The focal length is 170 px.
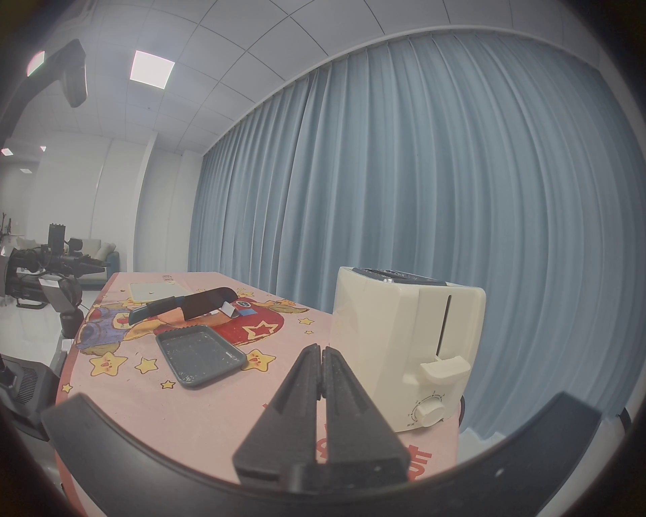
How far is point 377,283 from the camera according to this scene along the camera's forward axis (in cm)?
15.8

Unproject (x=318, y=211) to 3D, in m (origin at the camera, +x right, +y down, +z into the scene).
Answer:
(-0.031, -0.324, 1.191)

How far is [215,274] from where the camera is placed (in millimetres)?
890

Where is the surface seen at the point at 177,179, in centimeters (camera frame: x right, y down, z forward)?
(-308.0, -165.5, 284.9)

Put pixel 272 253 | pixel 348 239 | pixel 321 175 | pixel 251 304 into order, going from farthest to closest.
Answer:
pixel 272 253, pixel 321 175, pixel 348 239, pixel 251 304

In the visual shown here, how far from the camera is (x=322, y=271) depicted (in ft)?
3.75

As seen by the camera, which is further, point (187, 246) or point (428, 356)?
point (187, 246)

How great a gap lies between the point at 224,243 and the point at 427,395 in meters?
2.34

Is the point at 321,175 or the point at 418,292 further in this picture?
the point at 321,175

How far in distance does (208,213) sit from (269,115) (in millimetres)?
1773

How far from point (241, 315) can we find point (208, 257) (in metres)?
2.47

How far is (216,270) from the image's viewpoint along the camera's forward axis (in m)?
2.13

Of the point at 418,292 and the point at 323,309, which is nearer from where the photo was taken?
the point at 418,292

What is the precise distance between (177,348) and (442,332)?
37.2cm

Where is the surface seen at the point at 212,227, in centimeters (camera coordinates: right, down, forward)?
(-162.7, -45.0, 230.4)

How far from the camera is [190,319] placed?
1.104ft

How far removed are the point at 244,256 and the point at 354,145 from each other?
1.44 metres

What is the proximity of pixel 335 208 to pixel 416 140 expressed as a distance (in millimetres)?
635

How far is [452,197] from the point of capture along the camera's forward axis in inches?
27.95

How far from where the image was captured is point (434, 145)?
72.4 cm

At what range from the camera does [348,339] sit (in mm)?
199

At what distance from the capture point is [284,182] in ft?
4.46

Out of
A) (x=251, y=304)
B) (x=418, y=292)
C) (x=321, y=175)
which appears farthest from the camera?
(x=321, y=175)
